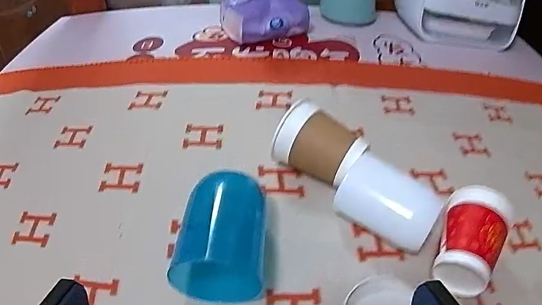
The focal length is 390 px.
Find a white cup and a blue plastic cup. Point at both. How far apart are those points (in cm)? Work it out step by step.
White cup: at (388, 202), depth ≈ 31.5 cm
Blue plastic cup: at (220, 239), depth ≈ 27.8 cm
Difference across the image ≈ 14.4 cm
Depth difference = 31.5 - 27.8 = 3.7 cm
Straight-line distance = √(difference across the image² + depth difference²) = √(14.4² + 3.7²) = 14.9 cm
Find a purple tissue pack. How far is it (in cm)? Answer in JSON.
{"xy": [263, 17], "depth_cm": 60.6}
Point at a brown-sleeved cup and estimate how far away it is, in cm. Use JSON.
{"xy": [320, 142], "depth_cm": 36.4}
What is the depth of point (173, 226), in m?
0.36
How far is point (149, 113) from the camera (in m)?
0.49
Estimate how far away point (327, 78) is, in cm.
54.2
